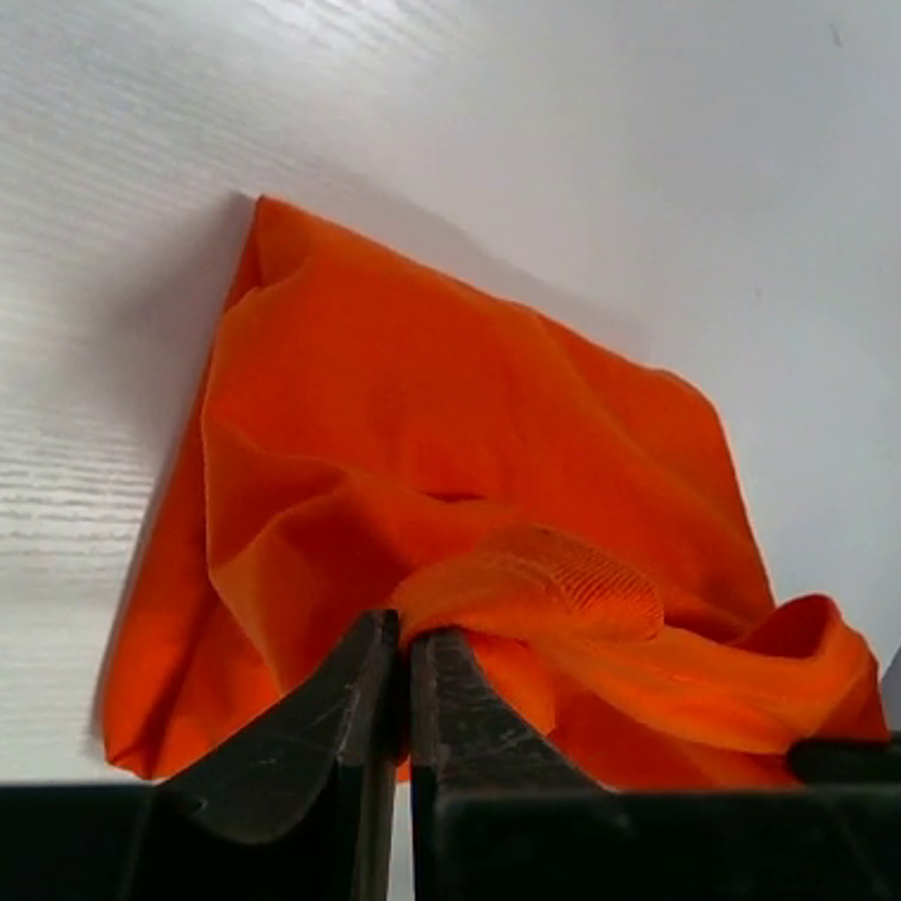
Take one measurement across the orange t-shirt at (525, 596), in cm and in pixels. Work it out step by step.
True size ~ 26.7 cm
Edge pixels: (166, 473), (884, 720)
Size in pixels = sqrt((884 - 166)**2 + (720 - 473)**2) = 759 px
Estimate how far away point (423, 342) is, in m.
0.28
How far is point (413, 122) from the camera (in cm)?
28.0
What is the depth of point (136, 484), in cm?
27.6
